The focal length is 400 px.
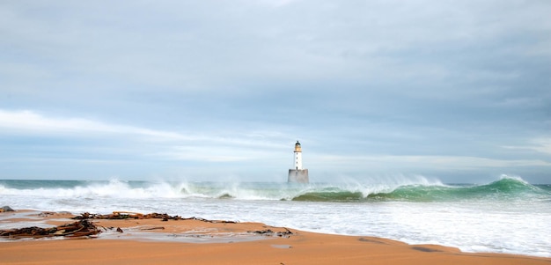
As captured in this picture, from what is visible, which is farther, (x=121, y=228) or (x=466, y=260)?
(x=121, y=228)

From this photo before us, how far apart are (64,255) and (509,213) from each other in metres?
10.8

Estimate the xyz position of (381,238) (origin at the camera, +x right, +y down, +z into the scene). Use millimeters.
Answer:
(1593, 1586, 5965)

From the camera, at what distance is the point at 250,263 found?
3.84 meters

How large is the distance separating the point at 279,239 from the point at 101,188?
25608 mm

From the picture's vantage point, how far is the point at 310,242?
531 cm

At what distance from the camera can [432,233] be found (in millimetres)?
6477

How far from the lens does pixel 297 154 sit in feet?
220

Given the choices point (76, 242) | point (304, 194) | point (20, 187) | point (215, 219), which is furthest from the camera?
point (20, 187)

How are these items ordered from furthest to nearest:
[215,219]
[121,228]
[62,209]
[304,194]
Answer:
[304,194], [62,209], [215,219], [121,228]

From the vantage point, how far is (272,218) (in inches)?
371

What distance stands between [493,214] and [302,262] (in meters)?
8.55

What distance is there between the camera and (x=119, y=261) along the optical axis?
382 centimetres

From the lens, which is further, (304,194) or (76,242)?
(304,194)

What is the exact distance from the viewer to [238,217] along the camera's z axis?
9.71 meters

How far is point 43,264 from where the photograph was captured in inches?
144

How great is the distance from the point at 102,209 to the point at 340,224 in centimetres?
780

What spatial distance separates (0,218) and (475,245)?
902cm

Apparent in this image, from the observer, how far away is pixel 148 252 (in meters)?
4.36

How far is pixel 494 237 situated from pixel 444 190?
20.1 m

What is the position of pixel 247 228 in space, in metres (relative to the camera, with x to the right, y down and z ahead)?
(-0.49, 1.69, 6.98)

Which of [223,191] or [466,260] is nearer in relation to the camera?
[466,260]

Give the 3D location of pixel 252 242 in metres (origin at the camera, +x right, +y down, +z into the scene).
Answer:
(-0.31, 1.45, 5.22)
